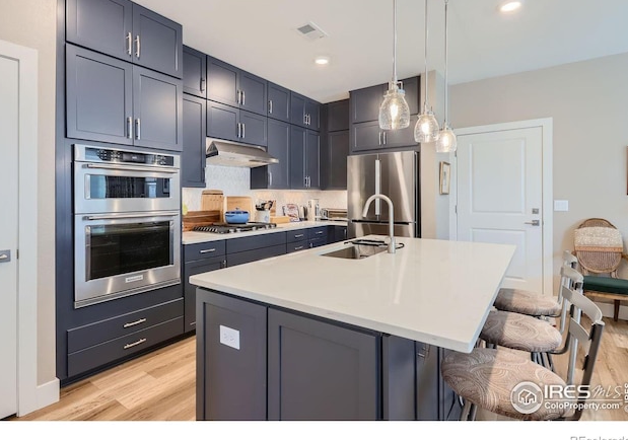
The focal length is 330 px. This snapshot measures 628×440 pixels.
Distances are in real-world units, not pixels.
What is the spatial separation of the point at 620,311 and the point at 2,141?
17.4ft

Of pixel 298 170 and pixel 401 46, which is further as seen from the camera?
pixel 298 170

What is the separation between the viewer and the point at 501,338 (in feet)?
5.32

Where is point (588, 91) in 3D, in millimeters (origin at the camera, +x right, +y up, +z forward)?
(2883, 1347, 3502)

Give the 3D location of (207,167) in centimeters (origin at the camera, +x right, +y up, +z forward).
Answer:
(-120, 59, 371)

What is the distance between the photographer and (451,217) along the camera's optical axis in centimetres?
431

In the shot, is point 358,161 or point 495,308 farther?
point 358,161

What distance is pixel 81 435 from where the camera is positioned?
908 mm

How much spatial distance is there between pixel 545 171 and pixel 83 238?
4411mm

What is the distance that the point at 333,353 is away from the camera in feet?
3.64

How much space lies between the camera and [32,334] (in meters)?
1.92

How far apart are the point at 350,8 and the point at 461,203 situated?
9.02 ft

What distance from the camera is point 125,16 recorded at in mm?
2312

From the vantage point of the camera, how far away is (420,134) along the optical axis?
2240 millimetres

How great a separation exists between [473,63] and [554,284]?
102 inches

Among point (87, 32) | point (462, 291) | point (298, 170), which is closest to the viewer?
point (462, 291)

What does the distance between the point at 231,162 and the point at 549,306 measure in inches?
123

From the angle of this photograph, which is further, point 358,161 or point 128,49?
point 358,161

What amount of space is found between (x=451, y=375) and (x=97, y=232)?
2246mm

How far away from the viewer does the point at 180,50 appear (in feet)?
8.79

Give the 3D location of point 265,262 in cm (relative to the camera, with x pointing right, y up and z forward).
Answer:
(-28, -24, 188)

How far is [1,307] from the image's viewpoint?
181cm

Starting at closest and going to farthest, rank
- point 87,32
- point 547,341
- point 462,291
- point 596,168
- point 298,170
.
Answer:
point 462,291, point 547,341, point 87,32, point 596,168, point 298,170
